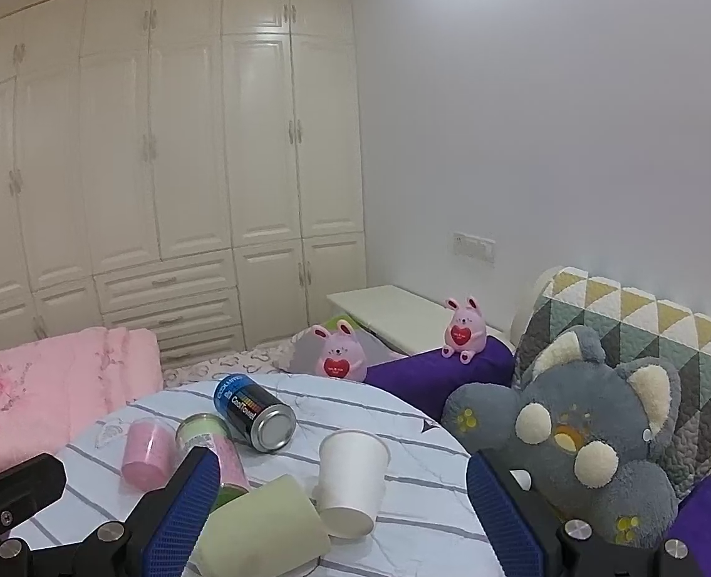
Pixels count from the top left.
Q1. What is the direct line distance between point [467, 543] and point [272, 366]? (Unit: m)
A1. ~1.381 m

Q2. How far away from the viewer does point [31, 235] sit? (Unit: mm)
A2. ~1481 mm

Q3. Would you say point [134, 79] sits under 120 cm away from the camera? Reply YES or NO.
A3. NO

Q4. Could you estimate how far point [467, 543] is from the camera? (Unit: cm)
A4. ~27.5 cm

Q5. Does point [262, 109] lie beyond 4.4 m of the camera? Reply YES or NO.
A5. NO

